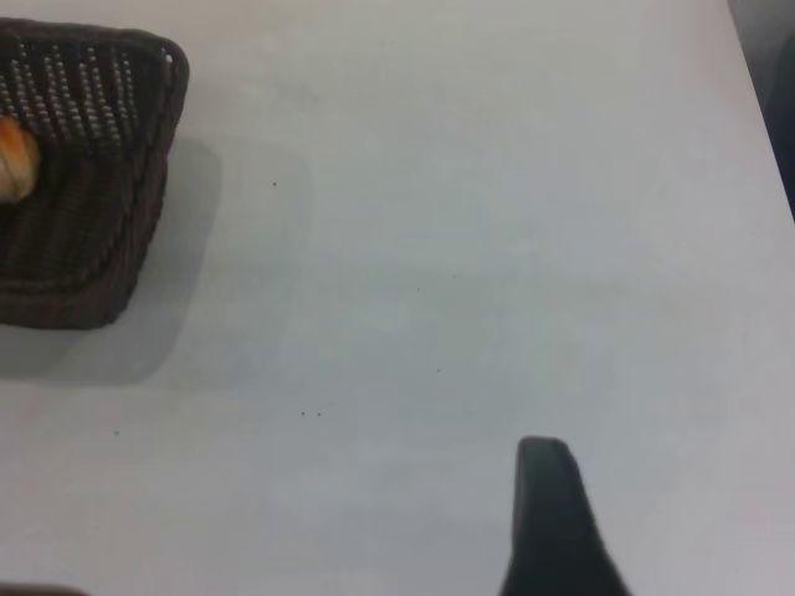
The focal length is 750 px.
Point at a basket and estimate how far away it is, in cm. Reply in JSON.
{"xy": [87, 211], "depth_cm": 50.8}
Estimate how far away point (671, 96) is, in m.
0.600
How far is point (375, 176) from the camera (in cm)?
54.9
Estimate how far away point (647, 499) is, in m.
0.435
